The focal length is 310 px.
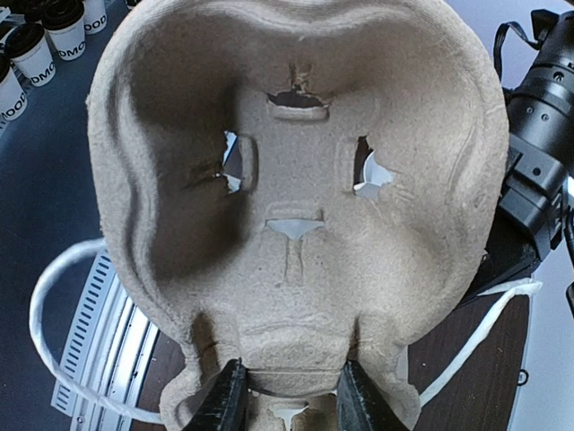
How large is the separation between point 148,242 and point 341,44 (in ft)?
0.23

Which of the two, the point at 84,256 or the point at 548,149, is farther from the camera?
the point at 84,256

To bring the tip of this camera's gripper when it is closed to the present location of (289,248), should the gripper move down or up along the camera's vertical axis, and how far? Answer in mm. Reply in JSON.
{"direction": "up", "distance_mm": 43}

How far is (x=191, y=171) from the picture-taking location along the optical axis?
8.5 cm

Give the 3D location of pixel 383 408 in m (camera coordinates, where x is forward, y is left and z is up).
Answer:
(0.063, -0.023, -0.048)

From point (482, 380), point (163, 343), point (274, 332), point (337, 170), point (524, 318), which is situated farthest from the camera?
point (524, 318)

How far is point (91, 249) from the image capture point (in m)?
0.38

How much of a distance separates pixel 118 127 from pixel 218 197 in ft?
0.15

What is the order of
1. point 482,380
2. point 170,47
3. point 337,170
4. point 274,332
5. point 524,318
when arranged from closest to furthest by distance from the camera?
point 170,47 < point 274,332 < point 337,170 < point 482,380 < point 524,318

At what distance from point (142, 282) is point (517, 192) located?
0.13 m

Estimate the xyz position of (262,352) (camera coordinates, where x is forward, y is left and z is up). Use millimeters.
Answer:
(82, 8, -40)

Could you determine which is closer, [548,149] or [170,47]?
[170,47]

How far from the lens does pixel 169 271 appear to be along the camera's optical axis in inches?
3.19

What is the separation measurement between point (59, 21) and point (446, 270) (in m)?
0.66

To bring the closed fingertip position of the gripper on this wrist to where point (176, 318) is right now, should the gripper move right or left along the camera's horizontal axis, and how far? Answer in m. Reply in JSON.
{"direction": "left", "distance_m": 0.034}

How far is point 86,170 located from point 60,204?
2.76 inches

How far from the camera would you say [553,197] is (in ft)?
0.28

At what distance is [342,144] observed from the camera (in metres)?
0.10

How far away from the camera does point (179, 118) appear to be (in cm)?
7.9

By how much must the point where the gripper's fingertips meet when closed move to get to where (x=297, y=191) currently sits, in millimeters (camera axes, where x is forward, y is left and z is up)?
(17, 0, 62)

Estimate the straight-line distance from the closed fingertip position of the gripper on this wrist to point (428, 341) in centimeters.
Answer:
45.0

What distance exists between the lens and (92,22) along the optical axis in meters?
0.47

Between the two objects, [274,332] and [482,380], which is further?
[482,380]

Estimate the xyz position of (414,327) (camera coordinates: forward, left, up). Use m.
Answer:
(0.081, -0.037, -0.034)

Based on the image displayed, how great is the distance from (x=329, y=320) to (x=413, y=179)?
1.87 inches

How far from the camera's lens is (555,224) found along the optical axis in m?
0.10

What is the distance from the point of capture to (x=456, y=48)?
5.6 centimetres
